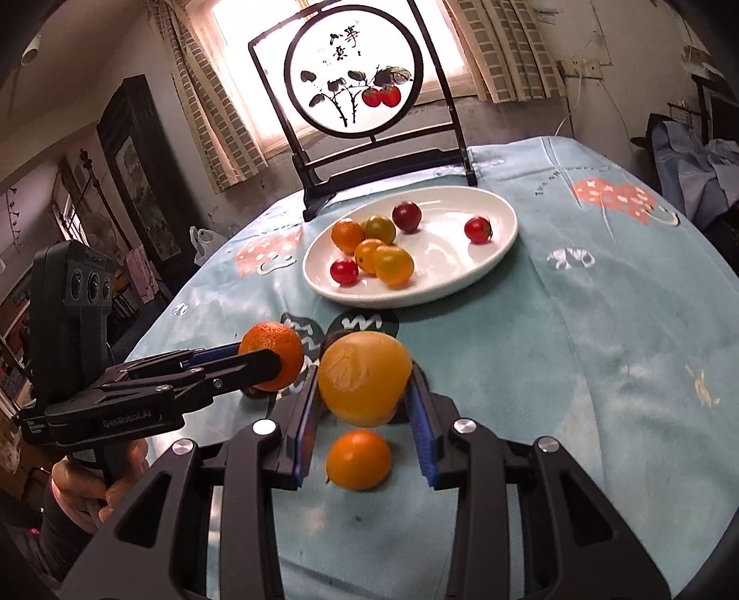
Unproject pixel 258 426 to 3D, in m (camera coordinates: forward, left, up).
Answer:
(0.076, 0.033, -0.038)

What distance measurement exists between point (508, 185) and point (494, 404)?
36.3 cm

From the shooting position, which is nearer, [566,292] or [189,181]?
[566,292]

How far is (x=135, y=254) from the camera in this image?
149.9 centimetres

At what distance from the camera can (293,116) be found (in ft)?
3.536

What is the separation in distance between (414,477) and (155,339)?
49.3cm

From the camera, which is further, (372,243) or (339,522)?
(372,243)

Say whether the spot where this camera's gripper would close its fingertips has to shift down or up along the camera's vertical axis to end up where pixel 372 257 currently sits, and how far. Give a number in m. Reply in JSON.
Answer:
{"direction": "up", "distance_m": 0.080}

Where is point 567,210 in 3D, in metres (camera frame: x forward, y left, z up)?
(0.269, -0.245, 0.111)

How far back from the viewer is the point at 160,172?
121.1 centimetres

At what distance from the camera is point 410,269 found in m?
0.265

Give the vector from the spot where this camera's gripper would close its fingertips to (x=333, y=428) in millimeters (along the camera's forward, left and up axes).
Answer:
(62, 25, -56)

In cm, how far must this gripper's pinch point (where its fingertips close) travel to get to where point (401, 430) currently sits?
6.9

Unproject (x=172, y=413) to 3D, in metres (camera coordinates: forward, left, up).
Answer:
(0.092, 0.081, -0.047)

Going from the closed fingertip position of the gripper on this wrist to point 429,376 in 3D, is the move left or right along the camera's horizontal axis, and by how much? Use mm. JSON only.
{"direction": "right", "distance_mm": 44}

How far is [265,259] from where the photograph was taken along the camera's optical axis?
48.0 centimetres

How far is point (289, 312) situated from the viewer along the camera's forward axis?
0.324 meters

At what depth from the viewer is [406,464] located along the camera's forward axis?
15.2 centimetres

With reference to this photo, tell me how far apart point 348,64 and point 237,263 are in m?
0.451

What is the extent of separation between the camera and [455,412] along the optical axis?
87mm

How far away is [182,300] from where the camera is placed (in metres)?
0.483

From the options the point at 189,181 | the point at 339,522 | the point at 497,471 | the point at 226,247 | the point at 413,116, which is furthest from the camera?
the point at 189,181

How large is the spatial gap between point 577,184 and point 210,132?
4.366 feet

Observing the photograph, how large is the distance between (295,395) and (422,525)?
0.105m

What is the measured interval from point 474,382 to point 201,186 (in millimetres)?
1771

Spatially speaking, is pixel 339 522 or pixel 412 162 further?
pixel 412 162

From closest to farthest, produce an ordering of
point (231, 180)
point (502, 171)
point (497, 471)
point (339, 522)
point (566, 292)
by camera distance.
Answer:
point (497, 471), point (339, 522), point (566, 292), point (502, 171), point (231, 180)
